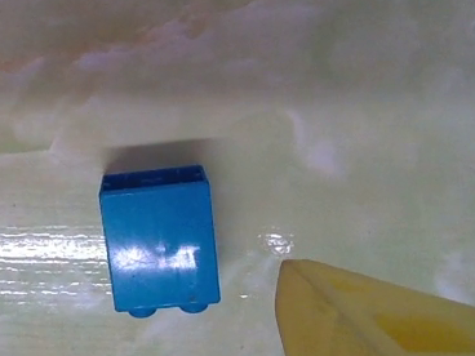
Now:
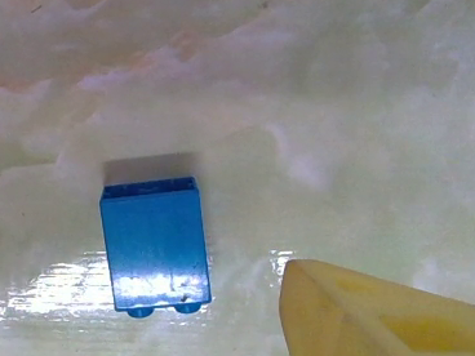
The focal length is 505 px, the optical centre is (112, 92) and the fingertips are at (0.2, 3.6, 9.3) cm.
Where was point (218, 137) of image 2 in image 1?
[230, 122]
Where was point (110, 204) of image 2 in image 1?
[110, 197]
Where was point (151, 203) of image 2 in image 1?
[155, 195]
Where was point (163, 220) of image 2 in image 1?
[168, 214]
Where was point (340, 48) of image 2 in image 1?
[367, 24]
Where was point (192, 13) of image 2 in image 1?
out of view
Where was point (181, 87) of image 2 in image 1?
[190, 66]
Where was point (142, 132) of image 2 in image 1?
[146, 116]
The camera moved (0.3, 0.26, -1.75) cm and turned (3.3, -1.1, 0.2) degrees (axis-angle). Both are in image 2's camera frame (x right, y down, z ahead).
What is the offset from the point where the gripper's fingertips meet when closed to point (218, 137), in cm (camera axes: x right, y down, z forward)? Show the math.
Match in image 1: (230, 122)
Lens distortion: small
Corrected for the turn = (230, 122) rotated by (-3.3, 1.1, -0.2) degrees = (241, 151)
Disparity in x = 241 - 218 = 23 px
Pixels from centre = 241 - 112 = 129 px
Depth = (focal length * move right - pixels from centre * move ahead) / disparity = (505 * 0.3 - 129 * (-1.75)) / 23 = (151.5 - (-225.75)) / 23 = 377.25 / 23 = 16.4 cm
Right of the camera = (x - centre x) * depth / focal length = (218 - 112) * 16.4 / 505 = 3.4 cm
Down from the camera = (y - centre y) * depth / focal length = (137 - 92) * 16.4 / 505 = 1.5 cm
Offset = (right, down, depth) - fingertips = (3.4, 1.5, 16.4) - (0.2, 3.6, 9.3) = (3.2, -2.1, 7.1) cm
Between the fingers? no
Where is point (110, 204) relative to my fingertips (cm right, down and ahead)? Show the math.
Match in image 1: (110, 197)
Lens distortion: small
Corrected for the turn = (110, 197) rotated by (-3.3, 1.1, -0.2) degrees = (120, 228)
Disparity in y = 228 - 204 = 24 px
Pixels from centre = 228 - 92 = 136 px
Depth = (focal length * move down - pixels from centre * move ahead) / disparity = (505 * 0.26 - 136 * (-1.75)) / 24 = (131.3 - (-238)) / 24 = 369.3 / 24 = 15.4 cm
Right of the camera = (x - centre x) * depth / focal length = (110 - 112) * 15.4 / 505 = -0.1 cm
Down from the camera = (y - centre y) * depth / focal length = (204 - 92) * 15.4 / 505 = 3.4 cm
Offset = (right, down, depth) - fingertips = (-0.1, 3.4, 15.4) - (0.2, 3.6, 9.3) = (-0.3, -0.2, 6.1) cm
Between the fingers? no
